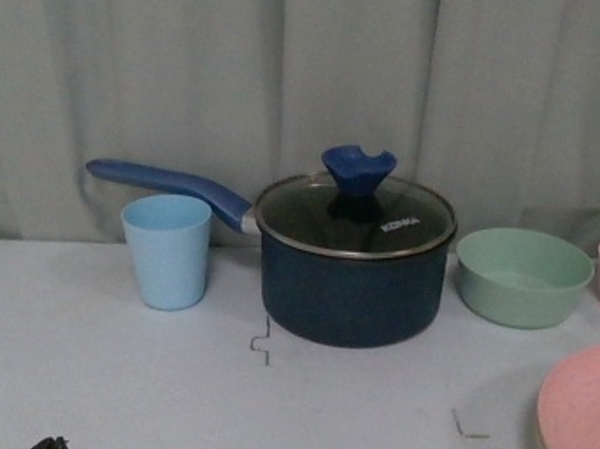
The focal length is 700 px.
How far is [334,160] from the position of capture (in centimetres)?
57.1

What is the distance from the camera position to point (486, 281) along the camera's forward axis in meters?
0.594

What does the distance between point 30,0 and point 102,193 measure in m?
0.185

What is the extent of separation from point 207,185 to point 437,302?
0.230 meters

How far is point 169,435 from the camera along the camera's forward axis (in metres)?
0.467

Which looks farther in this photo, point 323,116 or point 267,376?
point 323,116

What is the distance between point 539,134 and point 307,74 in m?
0.218

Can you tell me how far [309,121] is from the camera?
64.3 centimetres

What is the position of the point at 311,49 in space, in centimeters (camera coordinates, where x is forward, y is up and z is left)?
(61.2, 14.6, -0.9)

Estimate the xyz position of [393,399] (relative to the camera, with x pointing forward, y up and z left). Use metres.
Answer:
(0.513, -0.130, -0.070)

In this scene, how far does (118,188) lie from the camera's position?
0.682 m

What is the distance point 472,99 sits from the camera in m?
0.629

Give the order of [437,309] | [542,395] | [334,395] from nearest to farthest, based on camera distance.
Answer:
[542,395]
[334,395]
[437,309]

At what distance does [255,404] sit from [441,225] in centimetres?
20.8

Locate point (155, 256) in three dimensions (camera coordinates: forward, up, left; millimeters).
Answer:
(581, -28, 120)

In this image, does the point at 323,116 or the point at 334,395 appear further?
the point at 323,116

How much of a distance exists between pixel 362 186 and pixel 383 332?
0.118 meters

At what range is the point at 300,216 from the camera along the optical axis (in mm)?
578

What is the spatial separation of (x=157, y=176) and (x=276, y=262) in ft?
0.511

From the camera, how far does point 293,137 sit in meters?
0.648

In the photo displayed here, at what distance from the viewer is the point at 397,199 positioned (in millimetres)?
599

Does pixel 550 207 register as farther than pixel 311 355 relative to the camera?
Yes

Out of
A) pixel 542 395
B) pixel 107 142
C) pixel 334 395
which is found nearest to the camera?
pixel 542 395
